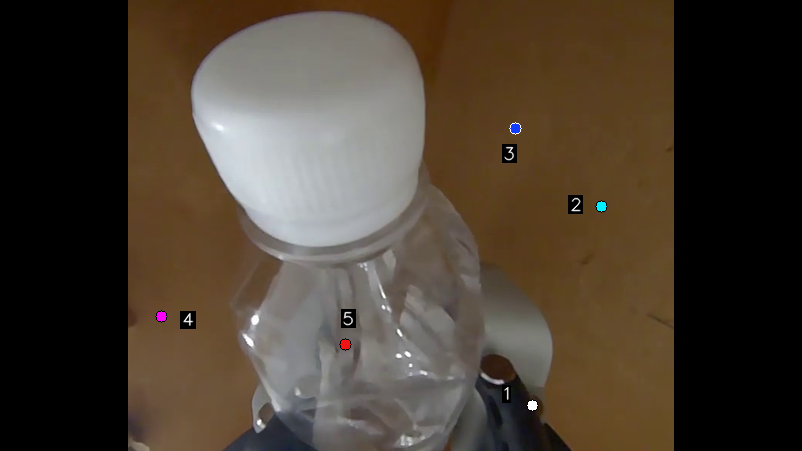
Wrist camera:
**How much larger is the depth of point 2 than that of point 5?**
5.4 cm

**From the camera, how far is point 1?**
7.6 cm

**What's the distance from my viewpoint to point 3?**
13.6 cm

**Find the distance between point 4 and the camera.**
9.6 cm

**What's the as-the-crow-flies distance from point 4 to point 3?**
12.8 cm

